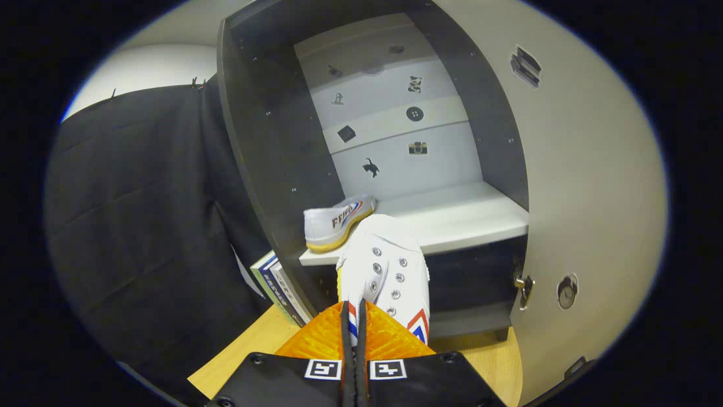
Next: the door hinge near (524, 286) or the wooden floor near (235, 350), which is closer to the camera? The door hinge is nearer the lens.
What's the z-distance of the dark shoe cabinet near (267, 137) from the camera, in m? Its depth is about 0.302 metres.
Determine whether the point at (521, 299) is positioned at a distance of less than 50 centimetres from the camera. yes
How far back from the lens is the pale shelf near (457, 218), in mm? Estimated at 288 millimetres.
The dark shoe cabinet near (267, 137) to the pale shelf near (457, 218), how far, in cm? I'd say 32.1 centimetres.
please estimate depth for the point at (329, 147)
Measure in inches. Approximately 20.2 inches.
